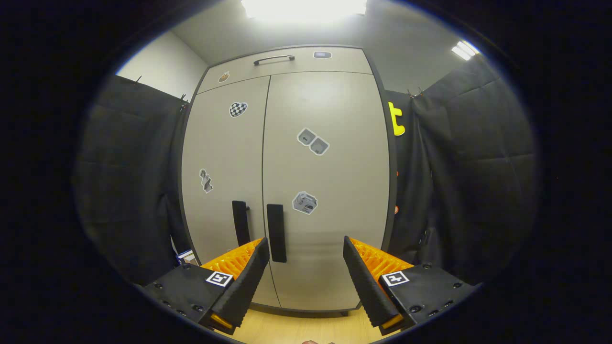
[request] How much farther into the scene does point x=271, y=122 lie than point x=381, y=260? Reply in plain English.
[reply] Point x=271, y=122 is 195 mm farther back.
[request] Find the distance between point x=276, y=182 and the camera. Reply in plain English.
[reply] Around 285 mm.
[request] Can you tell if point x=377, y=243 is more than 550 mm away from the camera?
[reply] no
